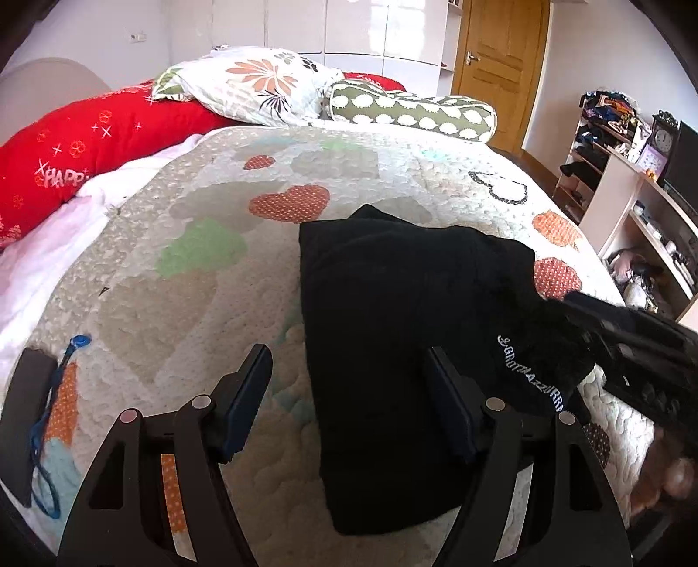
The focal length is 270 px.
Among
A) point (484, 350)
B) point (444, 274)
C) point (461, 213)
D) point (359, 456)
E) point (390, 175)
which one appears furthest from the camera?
point (390, 175)

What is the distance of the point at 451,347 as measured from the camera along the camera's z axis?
130 mm

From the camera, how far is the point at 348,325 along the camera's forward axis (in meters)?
0.130

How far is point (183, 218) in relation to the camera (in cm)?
26.5

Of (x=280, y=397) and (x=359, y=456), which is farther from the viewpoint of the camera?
(x=280, y=397)

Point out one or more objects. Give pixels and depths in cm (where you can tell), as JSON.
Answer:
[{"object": "floral pillow", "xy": [248, 83], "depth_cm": 43.8}, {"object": "green bolster", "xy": [415, 114], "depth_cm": 49.9}, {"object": "red pillow", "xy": [78, 148]}]

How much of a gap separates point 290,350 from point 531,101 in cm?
332.5

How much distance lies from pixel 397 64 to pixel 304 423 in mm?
2138

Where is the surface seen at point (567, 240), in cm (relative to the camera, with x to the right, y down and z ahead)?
(29.3, -5.9, 26.3)

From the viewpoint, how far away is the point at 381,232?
17.3 centimetres

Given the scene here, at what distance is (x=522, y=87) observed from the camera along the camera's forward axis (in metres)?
1.773

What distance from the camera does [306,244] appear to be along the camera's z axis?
7.18 inches

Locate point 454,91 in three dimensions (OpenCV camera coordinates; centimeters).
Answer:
(106.6, -189.8, 197.5)

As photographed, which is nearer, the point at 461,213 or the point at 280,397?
the point at 280,397

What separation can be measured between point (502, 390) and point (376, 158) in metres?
0.357

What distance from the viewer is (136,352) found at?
0.152 metres

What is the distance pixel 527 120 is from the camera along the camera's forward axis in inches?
80.11

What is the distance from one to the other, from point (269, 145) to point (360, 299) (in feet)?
1.271
